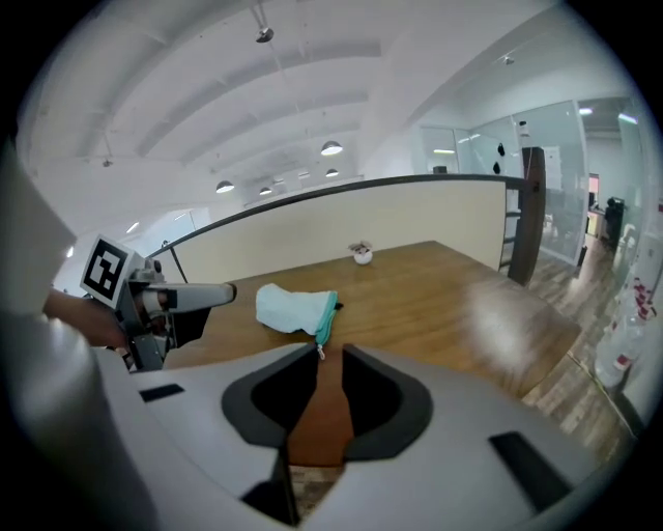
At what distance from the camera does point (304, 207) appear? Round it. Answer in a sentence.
Seen from the camera, point (304, 207) lies at a depth of 57 centimeters.

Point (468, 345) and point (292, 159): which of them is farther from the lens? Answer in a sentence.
Ranking point (468, 345) and point (292, 159) by depth, the farther comes out as point (292, 159).

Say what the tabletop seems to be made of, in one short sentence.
The tabletop seems to be made of wood.

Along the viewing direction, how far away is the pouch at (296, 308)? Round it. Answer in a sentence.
Judging by eye, the pouch at (296, 308) is 32 centimeters from the camera.

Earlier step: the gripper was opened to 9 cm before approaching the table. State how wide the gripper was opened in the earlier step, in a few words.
9 cm

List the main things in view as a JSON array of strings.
["table", "pouch", "small potted plant", "gripper jaws", "second gripper with a black-and-white marker", "partition", "ceiling lamps", "glass walls", "plastic bottles"]

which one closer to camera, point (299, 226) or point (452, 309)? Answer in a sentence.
From the camera's viewpoint, the closer of point (299, 226) and point (452, 309) is point (452, 309).

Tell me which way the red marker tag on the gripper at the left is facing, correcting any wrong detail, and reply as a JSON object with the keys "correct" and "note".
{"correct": false, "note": "The marker tag on the gripper at the left is black and white, not red, and its patterned side faces the camera."}

